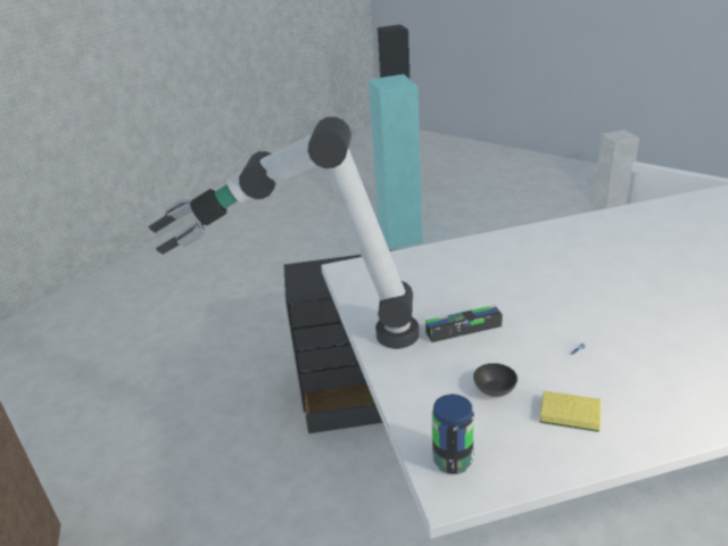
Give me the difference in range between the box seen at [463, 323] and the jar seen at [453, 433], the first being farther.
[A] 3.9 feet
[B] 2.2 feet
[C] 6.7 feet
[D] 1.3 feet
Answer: D
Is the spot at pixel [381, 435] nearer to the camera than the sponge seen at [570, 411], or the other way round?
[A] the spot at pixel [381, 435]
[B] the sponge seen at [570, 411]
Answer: B
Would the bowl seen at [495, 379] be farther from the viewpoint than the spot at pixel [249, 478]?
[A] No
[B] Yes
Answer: A
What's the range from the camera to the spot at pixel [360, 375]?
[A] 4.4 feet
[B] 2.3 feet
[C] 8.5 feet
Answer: C
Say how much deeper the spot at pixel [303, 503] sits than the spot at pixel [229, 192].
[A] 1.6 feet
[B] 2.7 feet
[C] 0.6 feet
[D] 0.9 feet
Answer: B
